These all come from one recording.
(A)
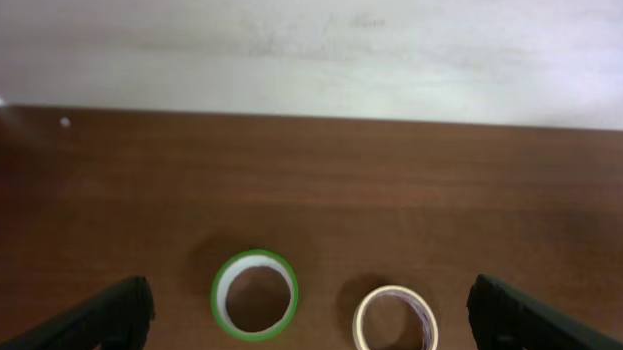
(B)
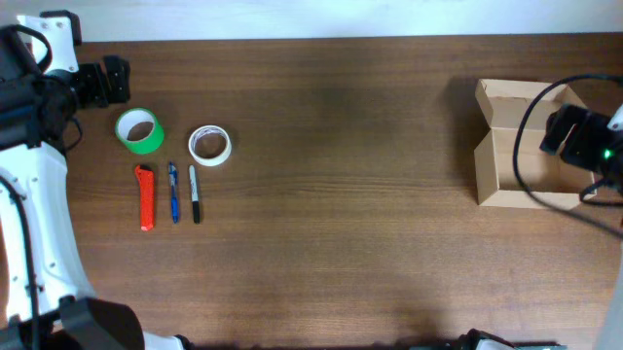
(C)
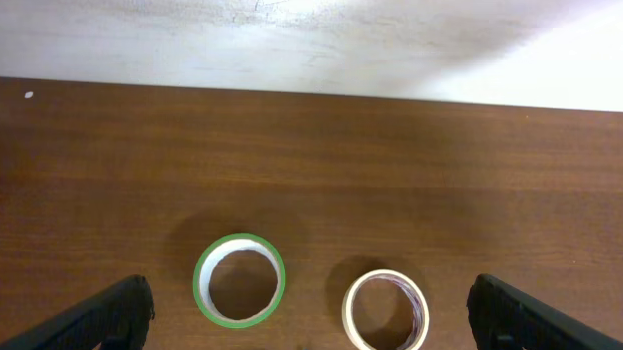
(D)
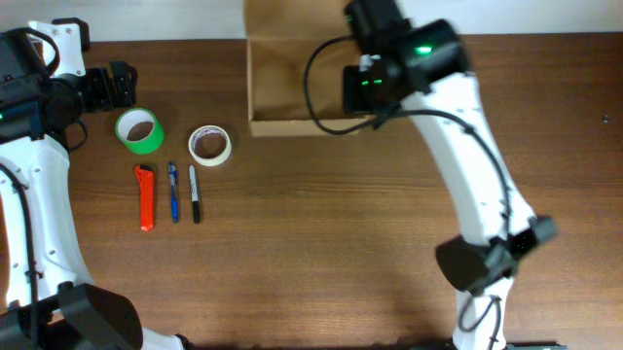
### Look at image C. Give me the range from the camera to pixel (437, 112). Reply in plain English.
Pixel (437, 112) sits 19.5 inches from the camera.

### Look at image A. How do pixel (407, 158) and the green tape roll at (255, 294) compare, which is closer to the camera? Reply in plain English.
Depth-wise, of pixel (407, 158) and the green tape roll at (255, 294), the nearer is the green tape roll at (255, 294).

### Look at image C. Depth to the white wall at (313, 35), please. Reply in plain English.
The distance between the lens and the white wall at (313, 35) is 15.5 inches.

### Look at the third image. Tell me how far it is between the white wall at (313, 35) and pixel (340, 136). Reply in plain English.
Straight-line distance, the white wall at (313, 35) to pixel (340, 136): 5.4 inches.

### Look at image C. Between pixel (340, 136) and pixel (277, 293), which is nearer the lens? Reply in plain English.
Of pixel (277, 293) and pixel (340, 136), the lower depth value goes to pixel (277, 293).

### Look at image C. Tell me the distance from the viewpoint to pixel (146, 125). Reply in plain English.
Pixel (146, 125) sits 17.1 inches from the camera.

